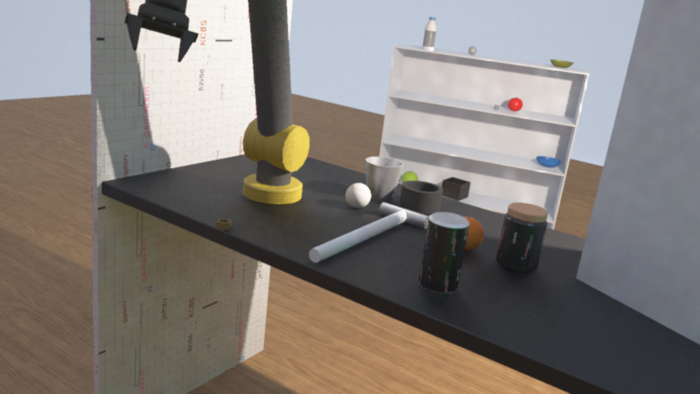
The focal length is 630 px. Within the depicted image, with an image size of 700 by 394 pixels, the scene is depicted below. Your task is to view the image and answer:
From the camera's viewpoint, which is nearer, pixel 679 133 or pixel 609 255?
pixel 679 133

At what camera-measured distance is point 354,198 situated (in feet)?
4.501

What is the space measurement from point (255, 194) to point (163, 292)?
456mm

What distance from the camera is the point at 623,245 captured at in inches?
42.33

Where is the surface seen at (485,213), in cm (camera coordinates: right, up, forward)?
(31.5, -3.9, 147.1)

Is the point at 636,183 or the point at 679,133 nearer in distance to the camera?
the point at 679,133

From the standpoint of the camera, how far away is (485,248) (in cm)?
125.4

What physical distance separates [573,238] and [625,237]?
30.3cm

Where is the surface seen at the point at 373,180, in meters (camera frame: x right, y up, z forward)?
(0.053, 0.038, 1.444)

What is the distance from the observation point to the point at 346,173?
1665mm

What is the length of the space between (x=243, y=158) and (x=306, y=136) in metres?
0.366

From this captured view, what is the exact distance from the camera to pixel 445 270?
101.8cm

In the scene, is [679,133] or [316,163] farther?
[316,163]

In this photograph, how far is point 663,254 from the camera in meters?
1.014

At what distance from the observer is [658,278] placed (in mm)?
1024

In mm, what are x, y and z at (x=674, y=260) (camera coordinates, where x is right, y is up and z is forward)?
(512, -100, 998)

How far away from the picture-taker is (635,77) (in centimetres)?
103.8

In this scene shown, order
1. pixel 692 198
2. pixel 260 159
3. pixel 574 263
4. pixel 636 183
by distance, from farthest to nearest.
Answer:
pixel 260 159 > pixel 574 263 > pixel 636 183 > pixel 692 198

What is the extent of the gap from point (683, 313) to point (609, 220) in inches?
7.56

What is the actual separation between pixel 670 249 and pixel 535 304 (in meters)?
0.227

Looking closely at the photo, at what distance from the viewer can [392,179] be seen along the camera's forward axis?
4.727 ft

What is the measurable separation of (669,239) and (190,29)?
1089mm

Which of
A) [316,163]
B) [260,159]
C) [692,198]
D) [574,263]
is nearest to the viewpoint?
[692,198]
